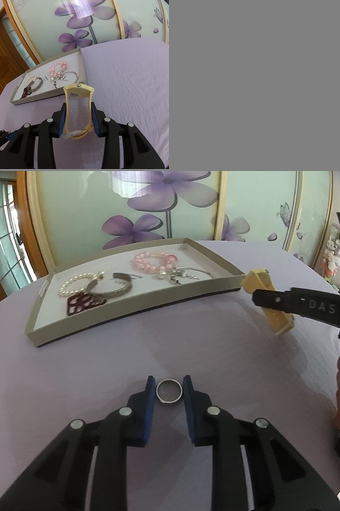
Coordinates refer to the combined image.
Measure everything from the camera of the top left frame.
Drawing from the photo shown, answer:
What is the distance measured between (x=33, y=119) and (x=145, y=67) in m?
0.320

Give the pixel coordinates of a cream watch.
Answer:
(78, 110)

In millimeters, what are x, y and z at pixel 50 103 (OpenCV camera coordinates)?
(-83, 46, 178)

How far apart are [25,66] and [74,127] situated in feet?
6.481

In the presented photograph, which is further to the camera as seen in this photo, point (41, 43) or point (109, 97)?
point (41, 43)

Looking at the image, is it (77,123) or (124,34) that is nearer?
(77,123)

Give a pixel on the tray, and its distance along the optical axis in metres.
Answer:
(47, 95), 0.178 metres

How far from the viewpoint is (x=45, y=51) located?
0.636m

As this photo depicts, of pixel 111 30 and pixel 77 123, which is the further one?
pixel 111 30

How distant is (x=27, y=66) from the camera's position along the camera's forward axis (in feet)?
5.169

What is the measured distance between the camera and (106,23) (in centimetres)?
50.3

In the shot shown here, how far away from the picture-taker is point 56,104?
6.73 inches

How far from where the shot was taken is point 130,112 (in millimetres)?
115

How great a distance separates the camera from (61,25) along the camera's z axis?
49.3 cm

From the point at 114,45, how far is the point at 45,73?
29.4 centimetres

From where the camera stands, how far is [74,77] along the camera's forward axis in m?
0.214

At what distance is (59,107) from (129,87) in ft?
0.503

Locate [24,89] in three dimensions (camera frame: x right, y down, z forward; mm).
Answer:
(-231, 18, 248)

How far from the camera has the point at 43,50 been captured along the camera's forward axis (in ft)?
2.063
